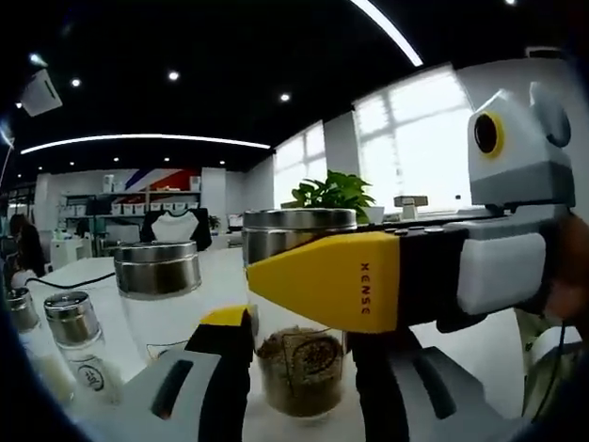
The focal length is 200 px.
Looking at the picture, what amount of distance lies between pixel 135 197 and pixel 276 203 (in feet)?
11.740

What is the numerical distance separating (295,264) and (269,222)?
0.025 meters

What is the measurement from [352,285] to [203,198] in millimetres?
5222

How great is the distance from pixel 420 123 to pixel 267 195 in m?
3.626

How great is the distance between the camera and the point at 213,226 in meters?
2.992

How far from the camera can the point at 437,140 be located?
165.3cm

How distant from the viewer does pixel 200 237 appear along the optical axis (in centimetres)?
103.4

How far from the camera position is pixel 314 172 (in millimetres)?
3372

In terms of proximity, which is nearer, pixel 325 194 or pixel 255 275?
pixel 255 275

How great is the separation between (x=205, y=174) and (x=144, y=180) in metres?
1.775

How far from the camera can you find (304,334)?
75 mm

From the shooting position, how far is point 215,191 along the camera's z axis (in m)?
4.913

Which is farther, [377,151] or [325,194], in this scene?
[377,151]

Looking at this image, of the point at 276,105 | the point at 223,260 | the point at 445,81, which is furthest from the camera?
the point at 276,105

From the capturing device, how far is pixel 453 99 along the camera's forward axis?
4.483 ft

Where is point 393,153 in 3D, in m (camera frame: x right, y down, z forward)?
(1.237, -0.846, 2.154)

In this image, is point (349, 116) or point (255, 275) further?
point (349, 116)

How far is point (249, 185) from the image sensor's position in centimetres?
544.8

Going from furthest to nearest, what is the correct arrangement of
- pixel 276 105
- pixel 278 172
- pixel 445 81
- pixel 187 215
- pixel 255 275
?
pixel 278 172 → pixel 276 105 → pixel 445 81 → pixel 187 215 → pixel 255 275

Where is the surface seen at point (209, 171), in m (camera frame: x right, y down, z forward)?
(-2.304, -1.321, 4.870)

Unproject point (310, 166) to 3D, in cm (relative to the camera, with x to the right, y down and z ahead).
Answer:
(29.0, -96.6, 343.5)

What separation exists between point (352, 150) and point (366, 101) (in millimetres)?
821

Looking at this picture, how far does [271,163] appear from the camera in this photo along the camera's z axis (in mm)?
4518
